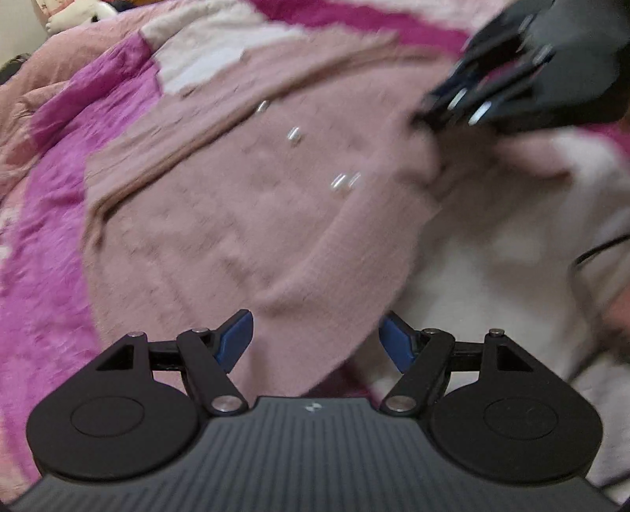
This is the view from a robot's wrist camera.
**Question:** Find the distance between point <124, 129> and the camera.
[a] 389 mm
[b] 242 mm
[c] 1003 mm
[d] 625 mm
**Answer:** a

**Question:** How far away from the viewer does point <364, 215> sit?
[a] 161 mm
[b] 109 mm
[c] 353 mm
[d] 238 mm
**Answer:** a

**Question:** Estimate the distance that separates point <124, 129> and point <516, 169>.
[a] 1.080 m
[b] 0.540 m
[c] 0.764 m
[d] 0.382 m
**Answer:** b

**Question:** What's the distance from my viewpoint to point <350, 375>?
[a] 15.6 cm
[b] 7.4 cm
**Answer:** a

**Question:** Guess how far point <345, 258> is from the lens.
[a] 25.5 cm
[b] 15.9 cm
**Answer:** b

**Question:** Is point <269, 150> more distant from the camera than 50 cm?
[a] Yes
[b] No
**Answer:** b

